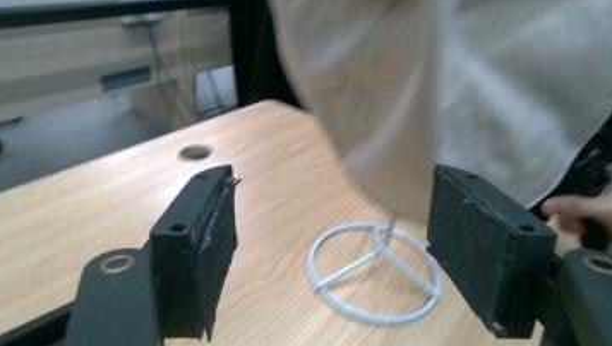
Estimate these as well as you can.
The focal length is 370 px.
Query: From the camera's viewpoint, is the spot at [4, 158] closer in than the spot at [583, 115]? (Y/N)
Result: N
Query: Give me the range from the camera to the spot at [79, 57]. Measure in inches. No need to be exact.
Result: The depth is 52 inches.
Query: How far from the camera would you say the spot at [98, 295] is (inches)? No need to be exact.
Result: The spot at [98, 295] sits about 2 inches away.
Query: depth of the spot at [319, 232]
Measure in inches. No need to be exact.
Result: Estimated at 17 inches.
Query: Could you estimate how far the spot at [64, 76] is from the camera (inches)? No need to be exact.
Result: Somewhere near 51 inches.
